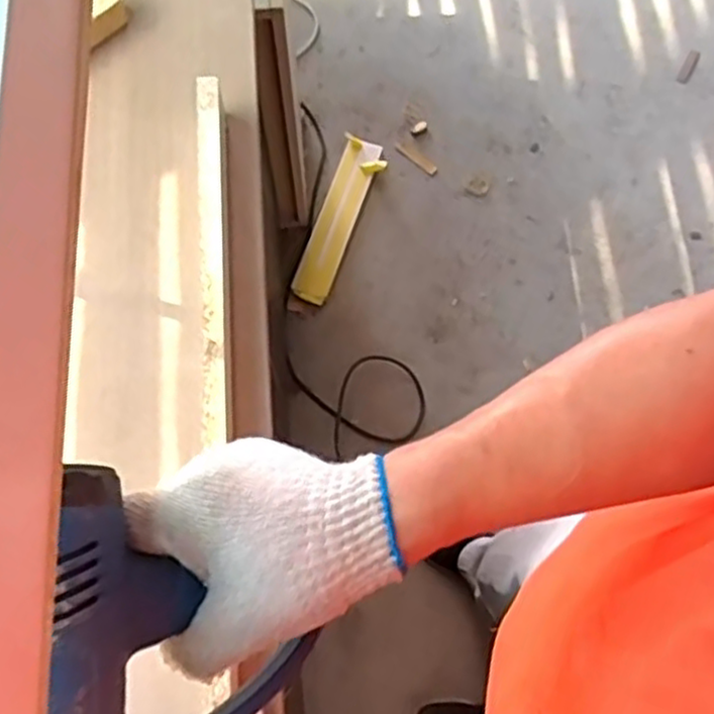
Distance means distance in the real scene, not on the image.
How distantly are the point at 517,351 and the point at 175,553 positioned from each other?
1272mm

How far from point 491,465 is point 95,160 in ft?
1.770

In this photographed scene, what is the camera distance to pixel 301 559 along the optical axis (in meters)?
0.324

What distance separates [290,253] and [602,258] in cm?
66.1

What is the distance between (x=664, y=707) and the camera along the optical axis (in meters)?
0.294

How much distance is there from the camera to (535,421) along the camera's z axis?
35.4 cm

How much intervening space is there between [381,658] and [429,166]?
3.370ft

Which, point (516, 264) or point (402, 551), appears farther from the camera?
point (516, 264)

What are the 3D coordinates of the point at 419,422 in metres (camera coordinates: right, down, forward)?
(0.123, 0.129, 1.472)

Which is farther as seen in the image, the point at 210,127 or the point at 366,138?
the point at 366,138

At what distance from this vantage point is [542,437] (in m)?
0.350

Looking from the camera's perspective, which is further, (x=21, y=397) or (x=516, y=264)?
(x=516, y=264)

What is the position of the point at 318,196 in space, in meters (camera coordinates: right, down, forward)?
(-0.083, -0.348, 1.647)

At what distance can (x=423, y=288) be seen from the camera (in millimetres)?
1567

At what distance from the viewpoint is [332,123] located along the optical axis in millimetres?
1703

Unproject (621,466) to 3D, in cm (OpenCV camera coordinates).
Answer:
(12.7, 5.2, 35.6)

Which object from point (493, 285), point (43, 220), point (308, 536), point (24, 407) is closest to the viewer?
point (24, 407)

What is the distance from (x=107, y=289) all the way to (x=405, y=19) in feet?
4.643

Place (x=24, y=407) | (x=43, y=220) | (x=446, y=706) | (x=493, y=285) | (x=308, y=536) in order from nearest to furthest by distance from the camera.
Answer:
(x=24, y=407) < (x=43, y=220) < (x=308, y=536) < (x=446, y=706) < (x=493, y=285)

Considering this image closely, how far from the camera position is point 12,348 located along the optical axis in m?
0.214

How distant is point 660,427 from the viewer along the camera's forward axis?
352mm

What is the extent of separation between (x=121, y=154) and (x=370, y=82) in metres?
1.147

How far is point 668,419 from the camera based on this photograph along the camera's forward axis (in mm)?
351
